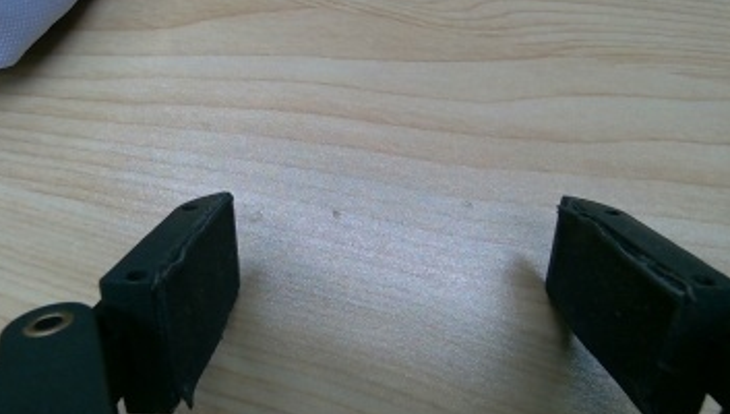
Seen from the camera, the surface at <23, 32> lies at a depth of 121 mm.
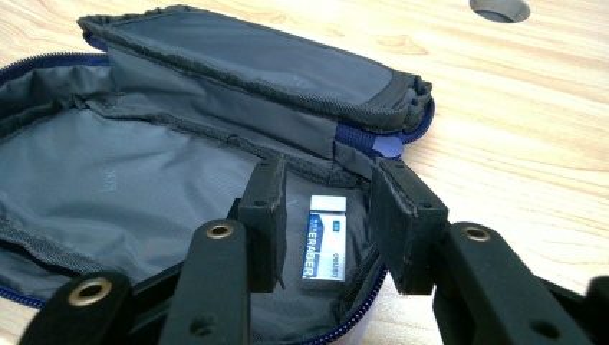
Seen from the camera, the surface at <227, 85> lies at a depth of 160 mm.
